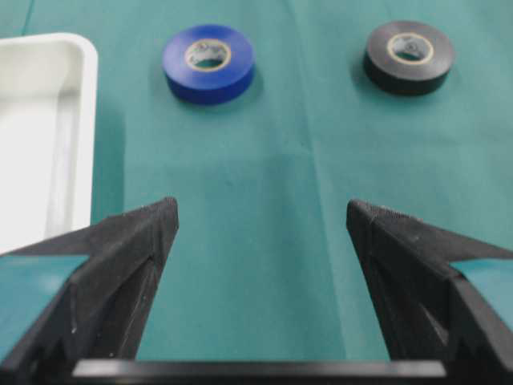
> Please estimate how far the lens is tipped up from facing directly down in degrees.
About 33 deg
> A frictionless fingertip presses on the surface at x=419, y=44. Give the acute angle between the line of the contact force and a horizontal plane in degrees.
About 80 deg
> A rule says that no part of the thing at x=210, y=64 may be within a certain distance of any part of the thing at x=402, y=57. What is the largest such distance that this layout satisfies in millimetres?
About 92 millimetres
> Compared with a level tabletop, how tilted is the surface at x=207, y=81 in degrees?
About 1 deg
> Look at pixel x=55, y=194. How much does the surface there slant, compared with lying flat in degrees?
About 2 deg
